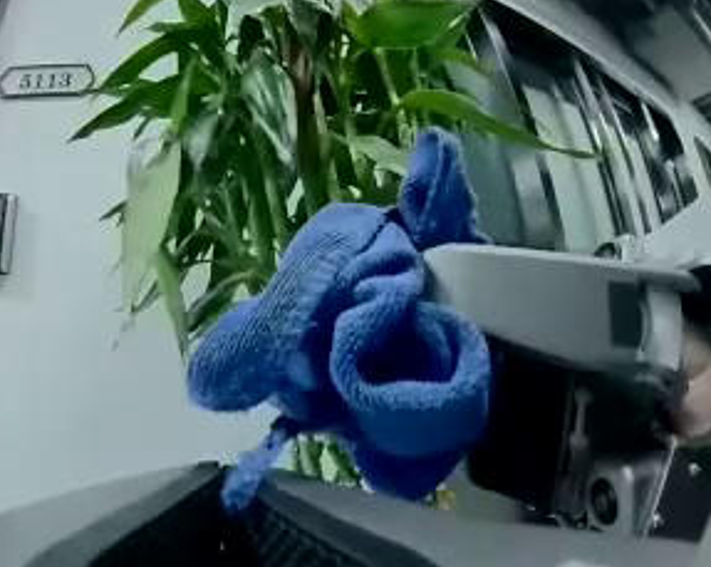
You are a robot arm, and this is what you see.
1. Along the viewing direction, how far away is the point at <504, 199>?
The camera is 1.477 metres from the point at <504, 199>.
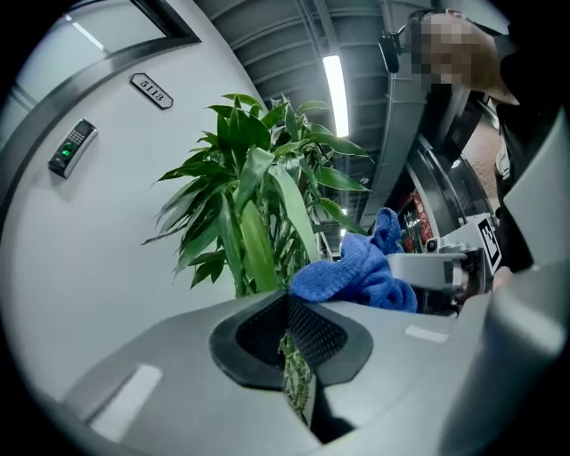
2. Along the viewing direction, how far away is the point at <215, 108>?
The camera is 0.229 metres from the point at <215, 108>.
